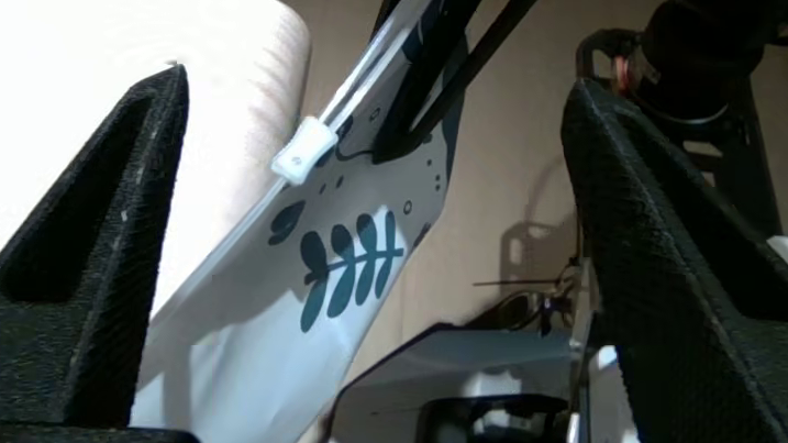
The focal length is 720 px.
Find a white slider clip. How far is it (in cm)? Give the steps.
Location: (314, 139)
Endpoints: (284, 177), (324, 125)
Apparent span = sqrt((324 - 284)^2 + (177 - 125)^2) = 66 px
Physical span: about 1.3 cm
Distance = focal length * physical span / apparent span = 720 * 1.3 / 66 = 14.2 cm
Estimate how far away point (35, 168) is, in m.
0.328
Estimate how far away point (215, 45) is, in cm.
38.1
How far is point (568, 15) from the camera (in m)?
1.467
